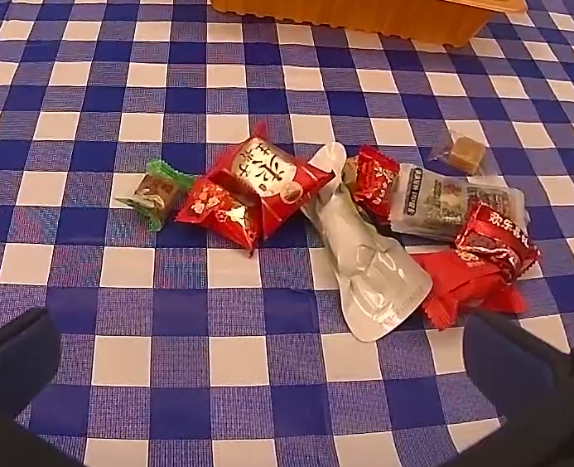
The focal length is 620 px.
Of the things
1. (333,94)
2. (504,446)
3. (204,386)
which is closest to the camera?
(504,446)

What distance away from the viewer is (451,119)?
0.432 meters

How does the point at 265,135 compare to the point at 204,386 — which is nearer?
the point at 204,386

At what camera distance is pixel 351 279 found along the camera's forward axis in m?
0.326

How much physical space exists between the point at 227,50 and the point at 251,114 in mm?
74

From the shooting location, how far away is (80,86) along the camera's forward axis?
1.334ft

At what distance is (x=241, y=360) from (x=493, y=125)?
0.856 feet

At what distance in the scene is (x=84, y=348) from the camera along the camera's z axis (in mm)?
290

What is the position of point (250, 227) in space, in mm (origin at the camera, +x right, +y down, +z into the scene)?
(-20, -3, 336)

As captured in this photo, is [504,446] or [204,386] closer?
[504,446]

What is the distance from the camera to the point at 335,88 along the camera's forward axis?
0.438 m

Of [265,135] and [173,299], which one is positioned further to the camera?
[265,135]

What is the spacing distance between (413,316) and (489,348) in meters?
0.204

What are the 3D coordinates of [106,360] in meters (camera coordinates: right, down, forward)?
(-0.087, 0.063, 0.289)

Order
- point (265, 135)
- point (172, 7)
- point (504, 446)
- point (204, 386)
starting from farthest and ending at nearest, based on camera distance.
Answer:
point (172, 7) → point (265, 135) → point (204, 386) → point (504, 446)

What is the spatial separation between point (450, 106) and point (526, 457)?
40.1cm

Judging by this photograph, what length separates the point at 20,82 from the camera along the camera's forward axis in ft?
1.321

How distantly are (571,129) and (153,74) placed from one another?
0.321 m

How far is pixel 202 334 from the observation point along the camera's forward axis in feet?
1.001

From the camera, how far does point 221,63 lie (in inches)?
17.29

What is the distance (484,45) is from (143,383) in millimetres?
399

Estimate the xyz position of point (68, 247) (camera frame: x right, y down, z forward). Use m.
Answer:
(-0.120, 0.009, 0.326)

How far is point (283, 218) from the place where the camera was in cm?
33.9
